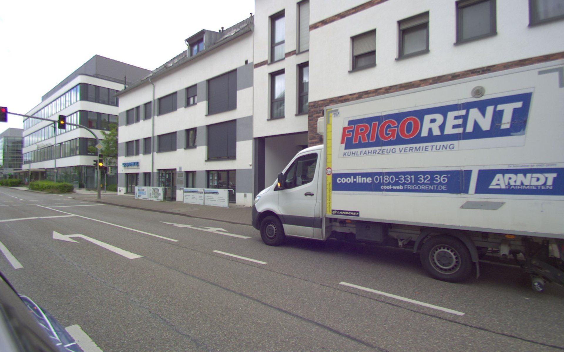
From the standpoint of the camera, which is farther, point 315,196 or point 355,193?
point 315,196

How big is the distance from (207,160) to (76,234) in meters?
10.8

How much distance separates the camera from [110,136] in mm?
37333

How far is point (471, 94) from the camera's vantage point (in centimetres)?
417

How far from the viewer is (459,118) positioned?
13.9ft

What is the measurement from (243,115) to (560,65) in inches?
532

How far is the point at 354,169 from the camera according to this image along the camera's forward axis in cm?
533

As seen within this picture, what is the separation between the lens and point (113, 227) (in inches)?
365

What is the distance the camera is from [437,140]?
14.5 ft

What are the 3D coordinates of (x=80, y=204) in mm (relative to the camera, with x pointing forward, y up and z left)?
(19053, -1883, 12852)

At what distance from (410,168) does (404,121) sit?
29.7 inches

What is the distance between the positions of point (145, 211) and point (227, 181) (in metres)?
4.58

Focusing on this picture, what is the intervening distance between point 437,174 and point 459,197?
0.43 meters

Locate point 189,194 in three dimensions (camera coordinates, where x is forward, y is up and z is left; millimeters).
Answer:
(17118, -1116, 5162)

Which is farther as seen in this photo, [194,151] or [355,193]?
[194,151]

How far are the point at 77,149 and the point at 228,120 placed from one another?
116ft

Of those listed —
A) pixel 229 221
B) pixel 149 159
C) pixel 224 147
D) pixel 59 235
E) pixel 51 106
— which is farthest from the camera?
pixel 51 106

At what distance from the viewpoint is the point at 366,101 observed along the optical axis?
5178mm

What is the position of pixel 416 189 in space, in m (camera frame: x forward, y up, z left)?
(4.59, -0.21, -2.18)

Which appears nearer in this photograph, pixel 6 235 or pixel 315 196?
pixel 315 196

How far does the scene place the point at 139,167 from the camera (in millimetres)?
24353

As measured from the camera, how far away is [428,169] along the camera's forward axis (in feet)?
14.8

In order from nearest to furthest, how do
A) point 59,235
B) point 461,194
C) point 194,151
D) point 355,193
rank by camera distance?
point 461,194
point 355,193
point 59,235
point 194,151
